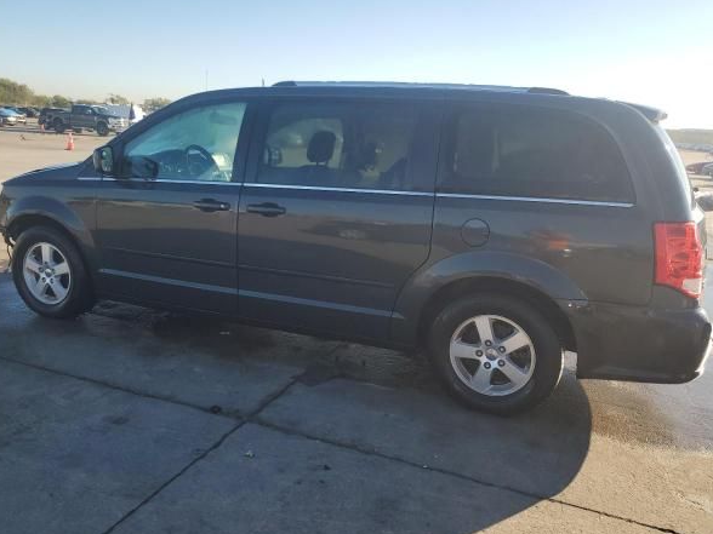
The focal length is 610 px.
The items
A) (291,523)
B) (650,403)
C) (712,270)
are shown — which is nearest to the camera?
(291,523)

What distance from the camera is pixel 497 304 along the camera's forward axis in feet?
11.6

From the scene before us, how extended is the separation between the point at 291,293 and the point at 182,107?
1.61 meters

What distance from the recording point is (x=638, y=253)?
3221 mm

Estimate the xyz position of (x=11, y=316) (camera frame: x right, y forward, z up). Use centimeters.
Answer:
(-279, 493, -40)

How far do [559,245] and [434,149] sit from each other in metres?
0.92

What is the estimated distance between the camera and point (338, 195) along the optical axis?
12.4 feet

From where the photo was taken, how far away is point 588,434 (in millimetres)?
3549

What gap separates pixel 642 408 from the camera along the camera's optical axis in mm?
3973

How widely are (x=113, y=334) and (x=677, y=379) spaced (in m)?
3.84

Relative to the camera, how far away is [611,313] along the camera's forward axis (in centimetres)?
332

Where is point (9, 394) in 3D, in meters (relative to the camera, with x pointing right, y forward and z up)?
(-2.06, 3.61, -0.75)

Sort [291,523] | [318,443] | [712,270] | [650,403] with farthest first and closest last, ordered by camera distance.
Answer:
[712,270]
[650,403]
[318,443]
[291,523]

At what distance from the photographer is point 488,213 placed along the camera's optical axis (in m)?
3.48

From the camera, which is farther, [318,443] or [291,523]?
[318,443]

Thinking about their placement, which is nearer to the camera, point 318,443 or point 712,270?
point 318,443

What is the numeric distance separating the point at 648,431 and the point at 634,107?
1.91 meters

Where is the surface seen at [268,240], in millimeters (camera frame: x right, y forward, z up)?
(-574, 3975, 175)

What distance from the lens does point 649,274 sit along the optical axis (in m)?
3.22

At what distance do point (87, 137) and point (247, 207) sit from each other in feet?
124

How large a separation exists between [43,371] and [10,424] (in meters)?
0.72

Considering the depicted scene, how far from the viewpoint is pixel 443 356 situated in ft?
12.3

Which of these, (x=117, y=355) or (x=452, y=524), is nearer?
(x=452, y=524)
